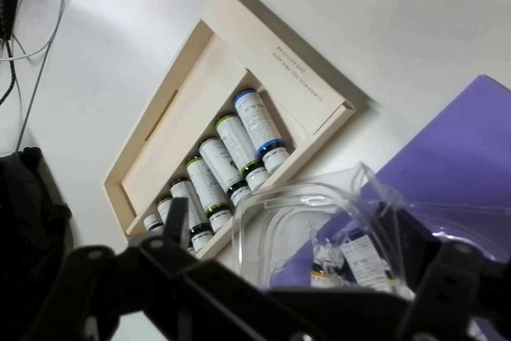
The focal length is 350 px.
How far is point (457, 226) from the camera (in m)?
0.22
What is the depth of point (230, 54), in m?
0.35
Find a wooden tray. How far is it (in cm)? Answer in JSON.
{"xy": [243, 62], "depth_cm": 30.4}
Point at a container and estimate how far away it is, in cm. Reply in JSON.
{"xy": [234, 137], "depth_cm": 31.2}
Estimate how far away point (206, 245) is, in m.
0.33
